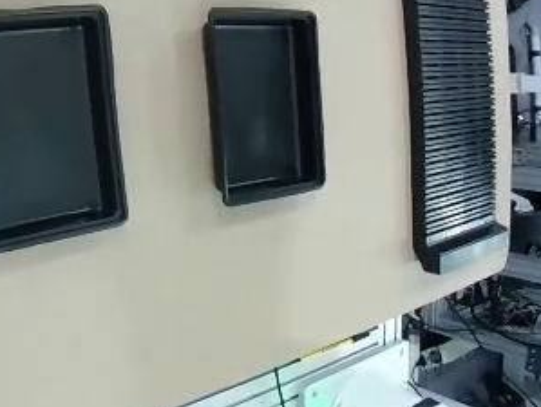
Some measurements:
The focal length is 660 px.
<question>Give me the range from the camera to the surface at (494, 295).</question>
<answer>Approximately 85.2 inches.</answer>
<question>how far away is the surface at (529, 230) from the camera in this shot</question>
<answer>93.8 inches.</answer>
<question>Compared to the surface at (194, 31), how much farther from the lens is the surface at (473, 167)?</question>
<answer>by 11.7 inches</answer>
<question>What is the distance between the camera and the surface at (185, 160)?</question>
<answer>Roughly 24.6 inches.</answer>
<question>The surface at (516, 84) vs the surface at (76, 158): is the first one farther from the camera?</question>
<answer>yes</answer>
